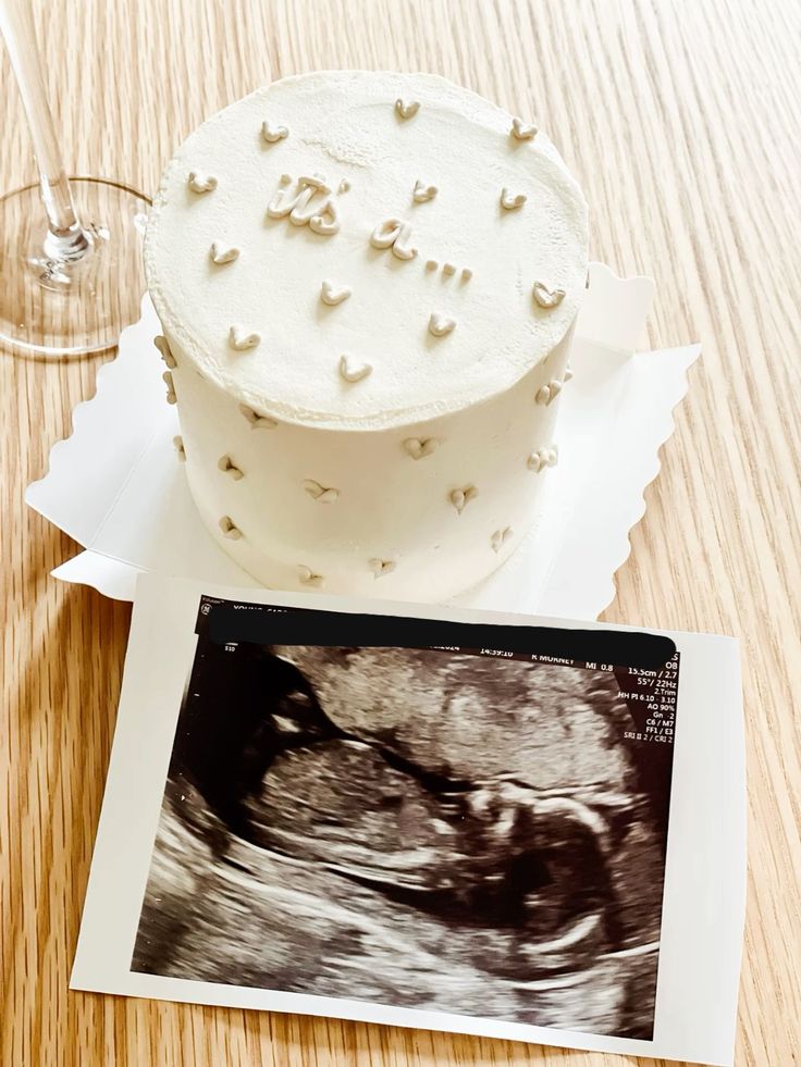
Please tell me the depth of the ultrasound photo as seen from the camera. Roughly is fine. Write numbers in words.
Forty centimetres.
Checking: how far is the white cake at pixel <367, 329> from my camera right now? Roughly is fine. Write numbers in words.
Thirty-eight centimetres.
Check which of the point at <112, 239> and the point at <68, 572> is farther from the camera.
The point at <112, 239>.
